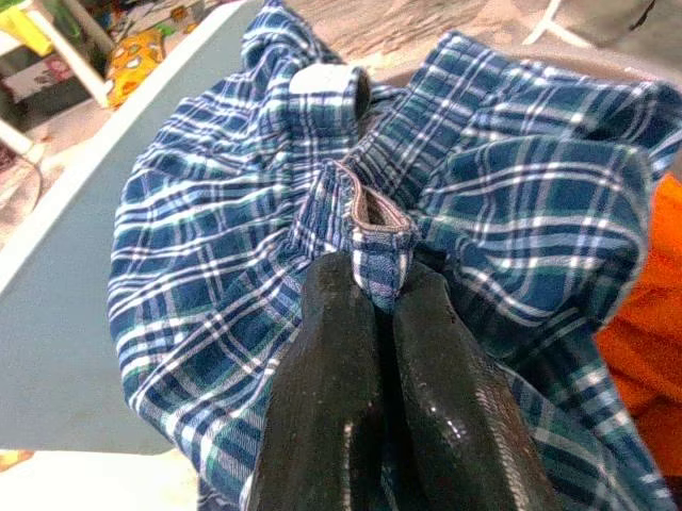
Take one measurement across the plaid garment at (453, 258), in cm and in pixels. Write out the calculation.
True span ≈ 17.4 cm
Edge pixels: (113, 252), (641, 262)
Apparent span = √((641 − 113)² + (262 − 252)²) = 528 px
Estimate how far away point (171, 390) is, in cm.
11.4
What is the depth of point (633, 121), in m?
0.123
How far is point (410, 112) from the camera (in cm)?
15.4
